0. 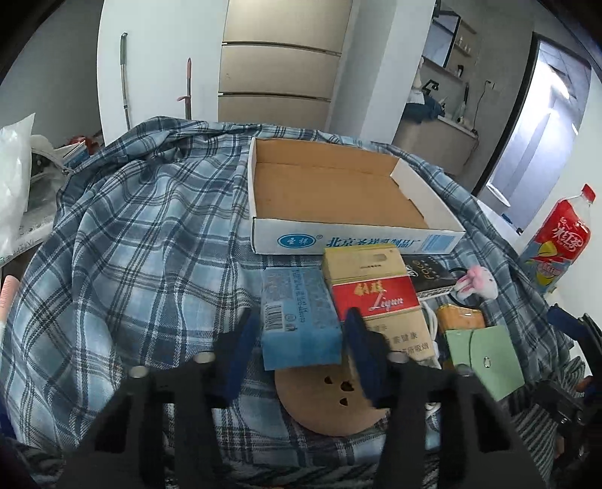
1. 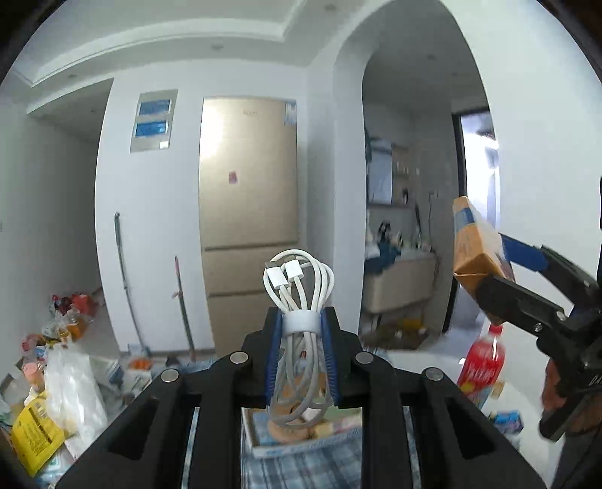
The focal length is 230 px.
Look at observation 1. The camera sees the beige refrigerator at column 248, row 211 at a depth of 113.8 centimeters.
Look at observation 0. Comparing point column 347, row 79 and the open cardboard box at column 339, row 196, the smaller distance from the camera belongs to the open cardboard box at column 339, row 196.
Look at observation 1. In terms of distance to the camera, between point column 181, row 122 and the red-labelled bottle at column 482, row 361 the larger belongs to point column 181, row 122.
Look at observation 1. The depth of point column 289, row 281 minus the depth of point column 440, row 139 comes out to -160.2 centimeters.
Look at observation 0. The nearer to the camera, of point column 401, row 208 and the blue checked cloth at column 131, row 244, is the blue checked cloth at column 131, row 244.
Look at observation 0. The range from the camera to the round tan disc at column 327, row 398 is 11.5 centimeters.
